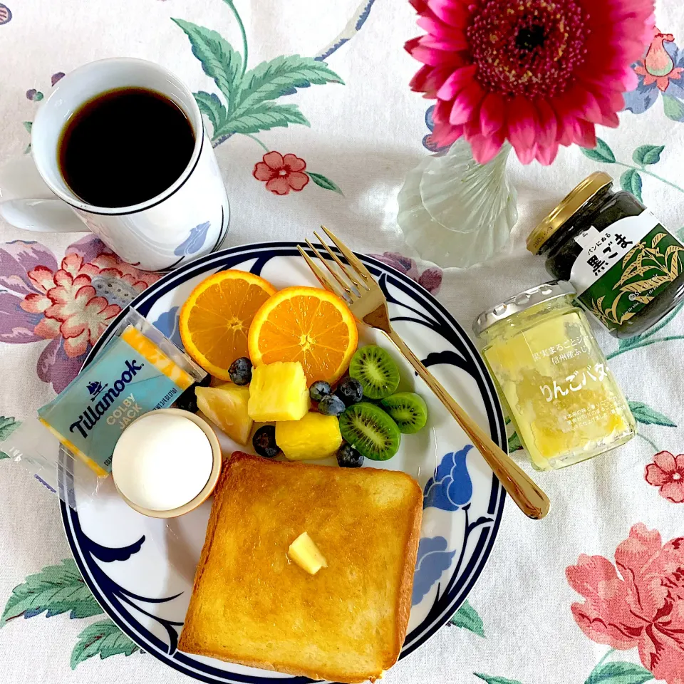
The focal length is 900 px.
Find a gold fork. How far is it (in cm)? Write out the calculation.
Location: (379, 320)
Endpoints: (315, 232), (543, 514)
Apparent size = √((543 − 315)² + (514 − 232)²) = 363 px
Actual size ≈ 18.6 cm
Distance from the camera = focal length × actual size / apparent size = 900 × 18.6 / 363 = 46.1 cm
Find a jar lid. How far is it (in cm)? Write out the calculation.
Location: (521, 303)
Endpoints: (472, 325), (568, 283)
Apparent size = √((568 − 472)² + (325 − 283)²) = 105 px
Actual size ≈ 5.4 cm
Distance from the camera = focal length × actual size / apparent size = 900 × 5.4 / 105 = 46.3 cm
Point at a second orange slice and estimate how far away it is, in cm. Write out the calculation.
Location: (221, 318)
Endpoints: (199, 363), (244, 272)
Apparent size = √((244 − 199)² + (363 − 272)²) = 102 px
Actual size ≈ 5.3 cm
Distance from the camera = focal length × actual size / apparent size = 900 × 5.3 / 102 = 46.8 cm
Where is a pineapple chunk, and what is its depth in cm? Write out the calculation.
Location: (309, 437)
Endpoints: (276, 441), (339, 433)
Apparent size = √((339 − 276)² + (441 − 433)²) = 64 px
Actual size ≈ 3.3 cm
Distance from the camera = focal length × actual size / apparent size = 900 × 3.3 / 64 = 46.4 cm
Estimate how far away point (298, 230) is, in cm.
50.3
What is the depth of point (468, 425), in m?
0.455
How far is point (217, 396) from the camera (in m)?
0.465
